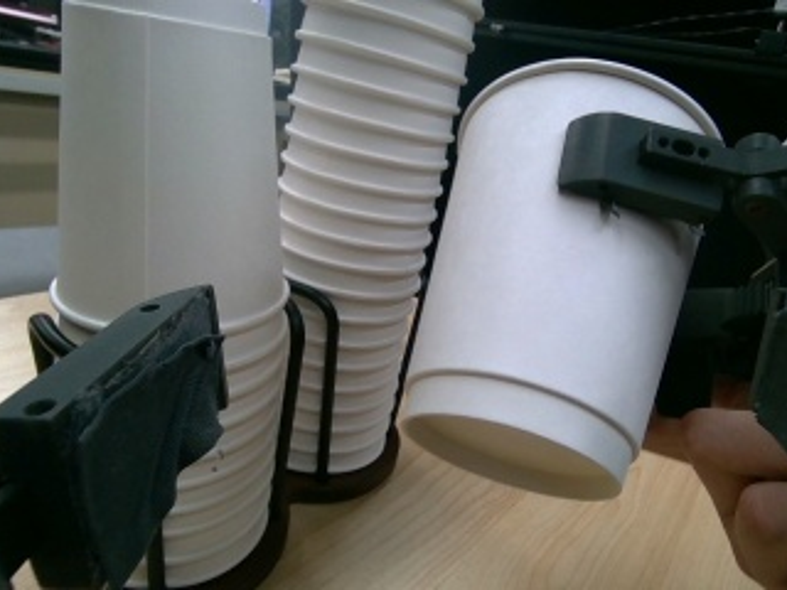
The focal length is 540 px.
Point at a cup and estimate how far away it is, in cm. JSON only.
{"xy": [557, 281], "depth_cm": 12.9}
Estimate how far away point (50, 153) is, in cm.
140.0
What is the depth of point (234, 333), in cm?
19.5
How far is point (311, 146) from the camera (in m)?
0.253
